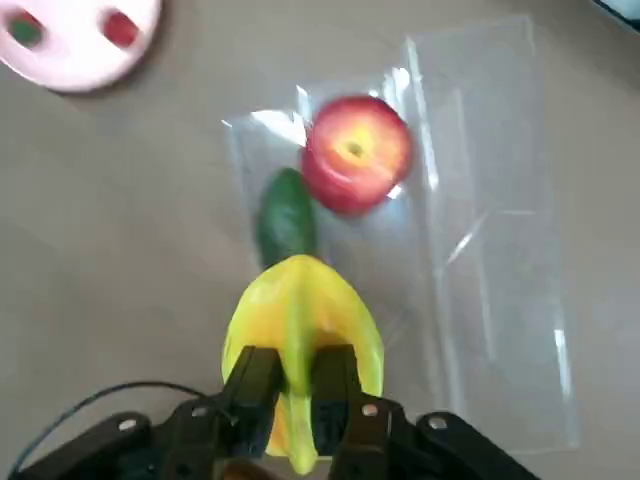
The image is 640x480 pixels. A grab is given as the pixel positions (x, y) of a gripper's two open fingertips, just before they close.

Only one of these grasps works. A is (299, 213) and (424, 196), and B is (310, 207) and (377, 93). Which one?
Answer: B

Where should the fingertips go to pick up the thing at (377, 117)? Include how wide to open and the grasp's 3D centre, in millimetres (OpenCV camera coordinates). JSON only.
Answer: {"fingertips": [[292, 165], [421, 148]], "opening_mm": 90, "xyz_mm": [23, -60, 268]}

